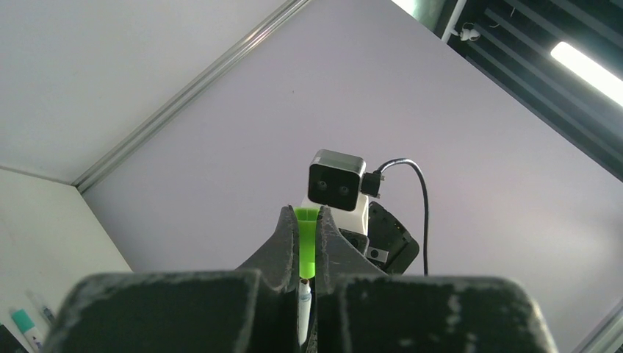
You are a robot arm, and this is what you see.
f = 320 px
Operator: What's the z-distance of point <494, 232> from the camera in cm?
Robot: 69.6 centimeters or so.
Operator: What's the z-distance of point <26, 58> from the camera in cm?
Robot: 51.8 centimeters or so.
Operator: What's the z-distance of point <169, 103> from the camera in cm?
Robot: 80.8 centimeters or so.
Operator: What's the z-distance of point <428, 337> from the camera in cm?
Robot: 3.0 centimeters or so.
